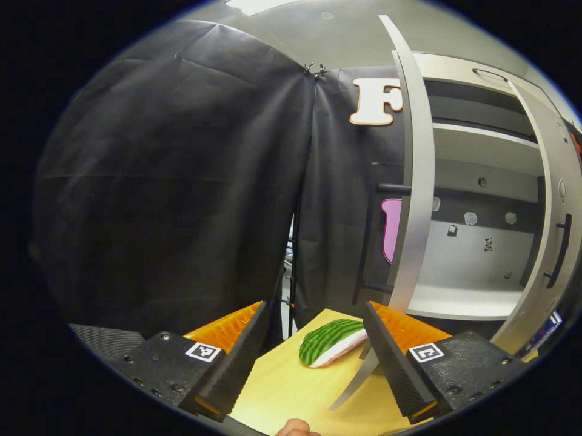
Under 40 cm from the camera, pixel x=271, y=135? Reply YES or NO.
NO
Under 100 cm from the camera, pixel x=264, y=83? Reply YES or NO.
YES
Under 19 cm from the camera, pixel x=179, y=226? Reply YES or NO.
NO
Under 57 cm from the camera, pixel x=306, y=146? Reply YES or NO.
NO
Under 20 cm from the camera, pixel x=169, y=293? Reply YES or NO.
NO
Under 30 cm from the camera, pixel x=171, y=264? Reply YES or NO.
NO
